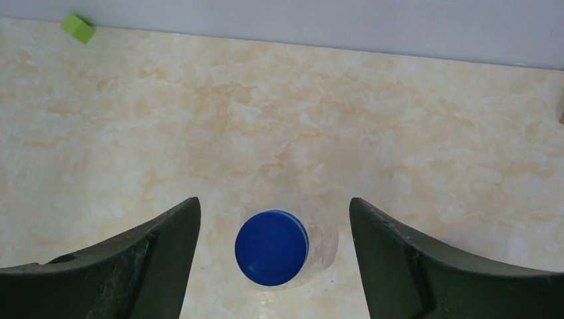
The depth of the blue cap is 11 centimeters.
